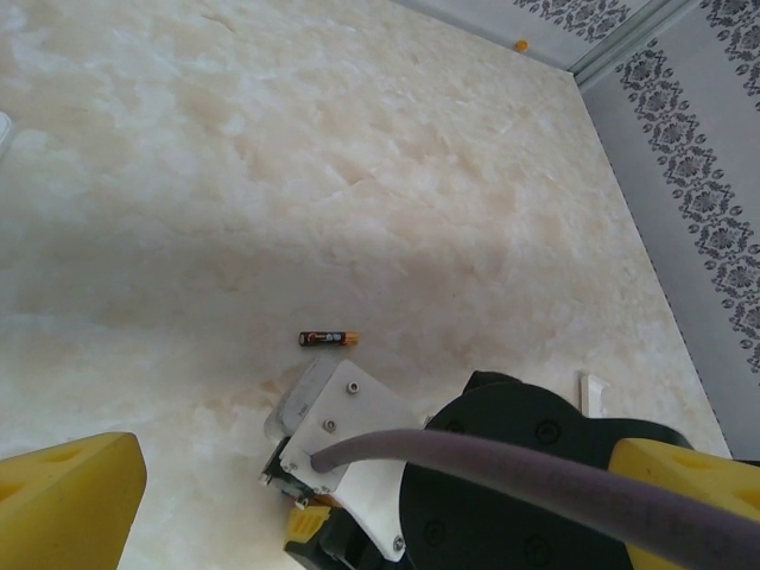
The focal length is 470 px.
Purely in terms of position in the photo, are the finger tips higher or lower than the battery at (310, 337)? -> In the photo, the finger tips appear lower than the battery at (310, 337).
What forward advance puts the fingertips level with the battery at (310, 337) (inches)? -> That'd be 8.0 inches.
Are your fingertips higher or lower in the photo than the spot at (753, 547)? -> The fingertips are higher in the photo.
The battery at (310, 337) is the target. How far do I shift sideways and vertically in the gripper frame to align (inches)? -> The gripper should go 1.8 inches left and 3.9 inches down.
